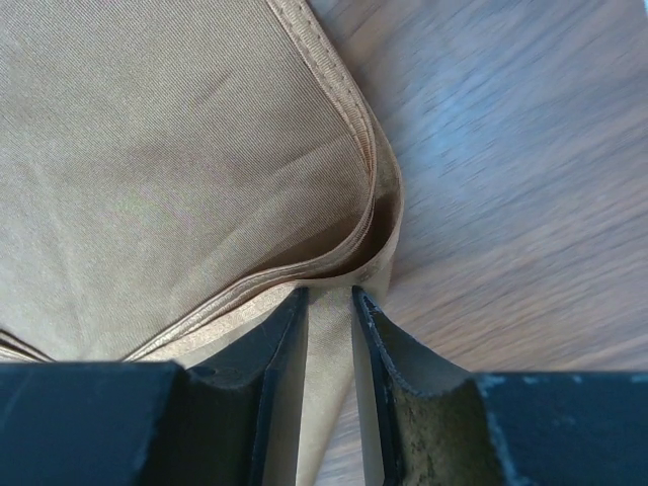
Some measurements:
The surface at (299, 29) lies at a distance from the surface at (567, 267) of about 0.121 metres.
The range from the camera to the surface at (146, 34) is 0.105 metres.
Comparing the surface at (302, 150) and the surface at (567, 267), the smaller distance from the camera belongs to the surface at (302, 150).
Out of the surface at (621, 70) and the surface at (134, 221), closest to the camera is the surface at (621, 70).
